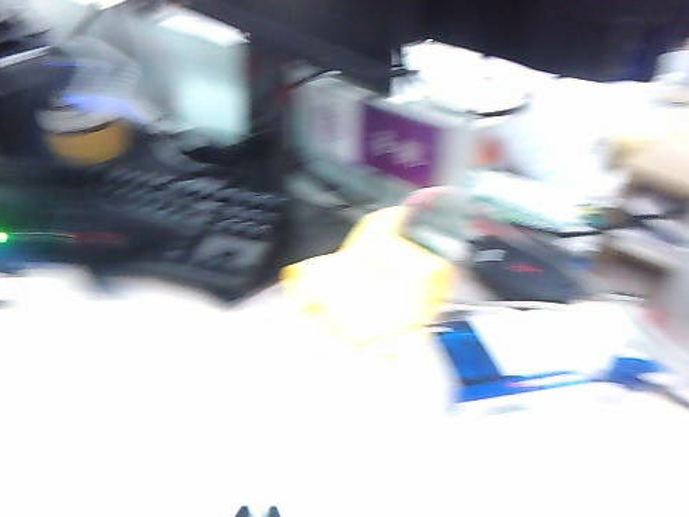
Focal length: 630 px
depth at the spot at (7, 514): 17.5 inches
distance camera to the rag located at (373, 275): 25.3 inches
the spot at (132, 324) depth estimate: 24.0 inches
less depth (the spot at (9, 87) vs the spot at (286, 336)): the spot at (286, 336)
the spot at (639, 285) range from camera: 26.5 inches
camera range to the spot at (198, 355): 22.8 inches
Euclidean the spot at (9, 87)–the rag located at (373, 275): 20.2 inches
viewer distance to the spot at (310, 62): 19.7 inches
